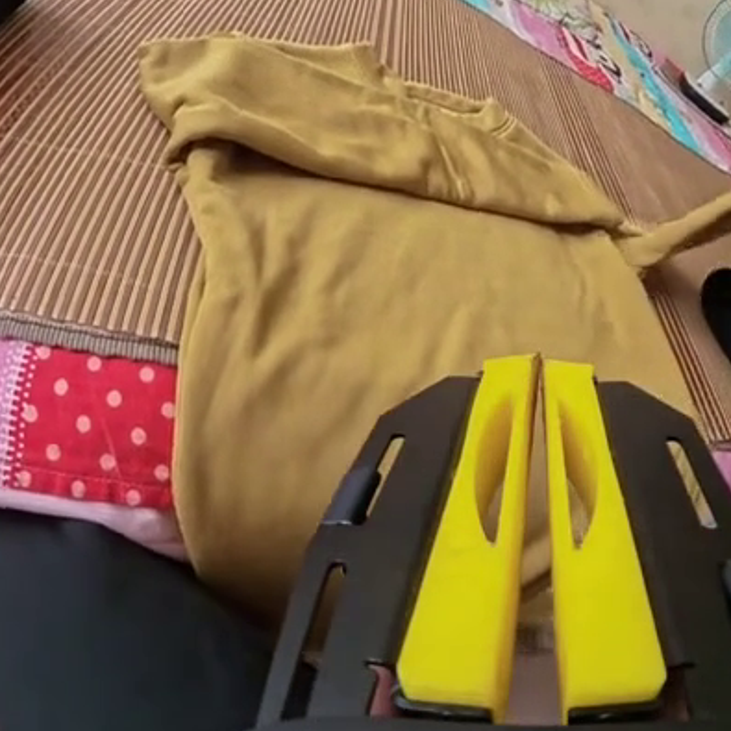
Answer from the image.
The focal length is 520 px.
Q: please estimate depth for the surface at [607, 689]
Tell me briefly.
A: I'd say 5 cm.
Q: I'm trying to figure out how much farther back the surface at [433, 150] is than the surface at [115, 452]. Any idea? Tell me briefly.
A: 19 cm behind.
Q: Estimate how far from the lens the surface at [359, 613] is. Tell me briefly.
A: It's 7 cm away.
